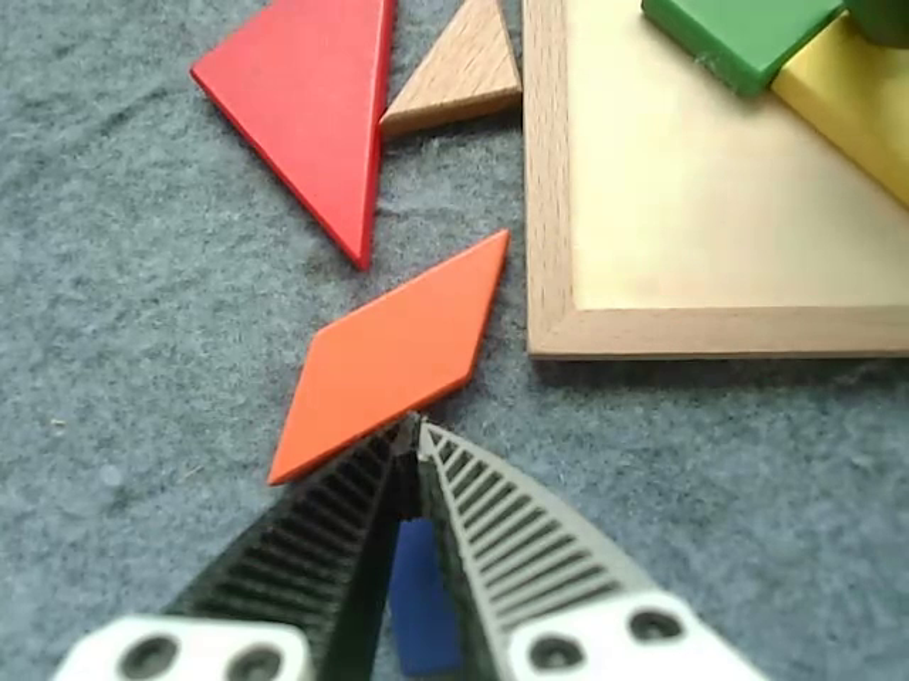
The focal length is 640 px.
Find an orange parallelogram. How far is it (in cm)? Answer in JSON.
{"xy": [392, 356], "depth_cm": 13.8}
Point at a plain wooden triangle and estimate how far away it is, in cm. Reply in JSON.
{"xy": [458, 71], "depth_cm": 15.1}
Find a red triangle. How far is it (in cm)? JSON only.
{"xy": [313, 107], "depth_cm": 15.2}
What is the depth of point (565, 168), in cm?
14.3
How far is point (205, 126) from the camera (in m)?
0.163
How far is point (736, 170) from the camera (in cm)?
14.6
